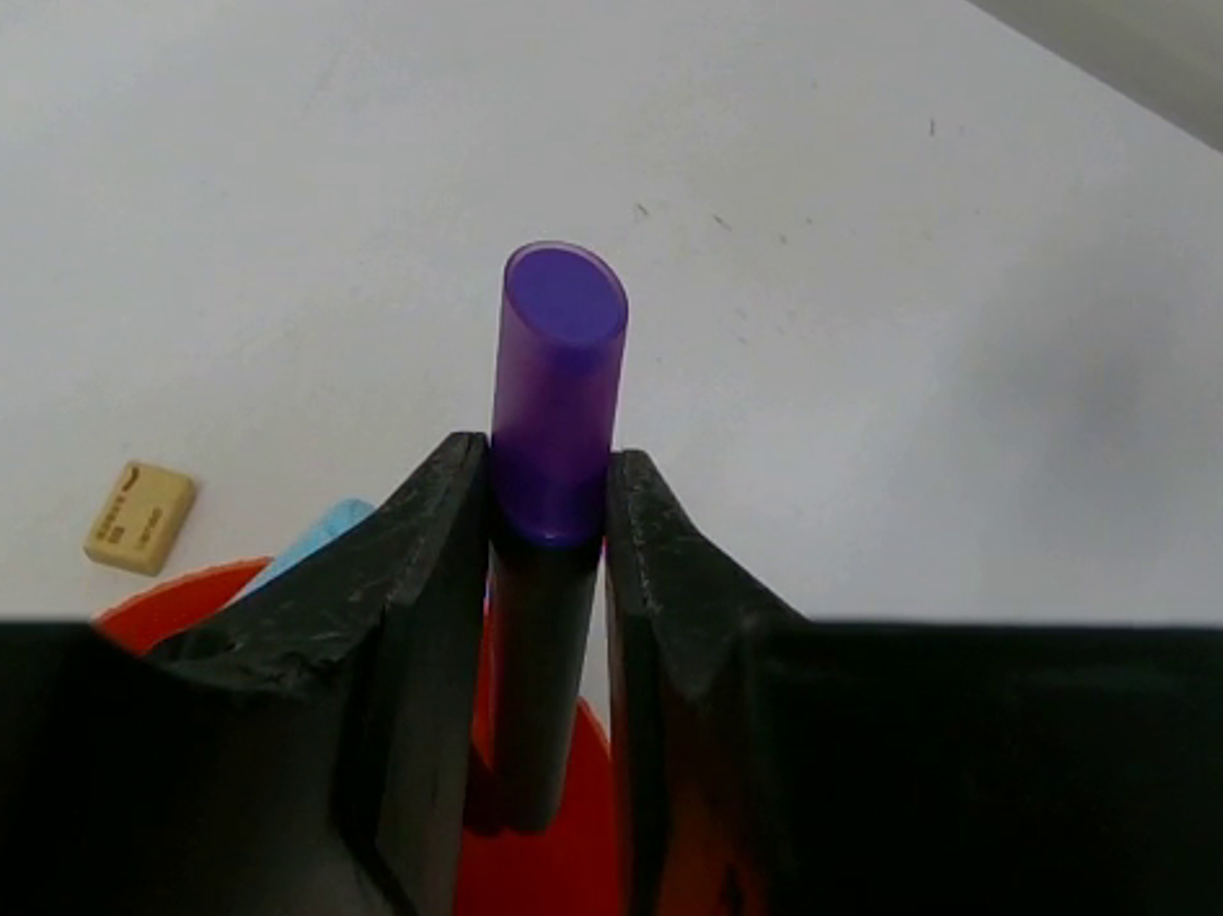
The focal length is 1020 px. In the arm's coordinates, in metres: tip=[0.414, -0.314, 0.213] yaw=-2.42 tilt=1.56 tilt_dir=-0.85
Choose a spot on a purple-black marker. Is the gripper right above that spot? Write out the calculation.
Purple-black marker: at (562, 298)
Going straight down, the gripper lands at: (545, 472)
Gap right in the image ≈ -0.002 m
Gap up in the image ≈ 0.002 m
Image right, in the arm's axes = (cos(yaw), sin(yaw)) = (cos(-2.42), sin(-2.42)) = (-0.751, -0.661)
Image up, in the arm's axes = (-sin(yaw), cos(yaw)) = (0.661, -0.751)
Move = gap right × image right + gap up × image up = -0.002 × (-0.751, -0.661) + 0.002 × (0.661, -0.751) = (0.003, 0.000) m
New position = tip + move = (0.414, -0.314) + (0.003, 0.000) = (0.417, -0.314) m
Length of the move = √(0.003² + 0.000²) = 0.003 m
Lined up (within 0.02 m)? 0.003 < 0.02, so yes
